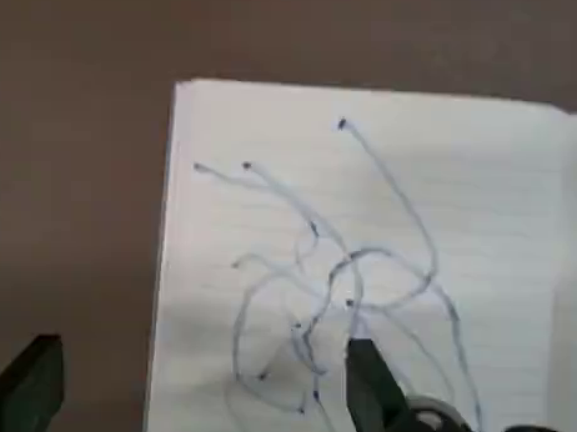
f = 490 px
**Report the horizontal and vertical correction that brings the gripper in line with the notebook. I need it in inches. Tell me briefly.**
Shift 3.4 in right and 1.3 in up.

**What depth does the camera see the notebook at (inches)? Tell me briefly.**
The camera is 6.8 in from the notebook.

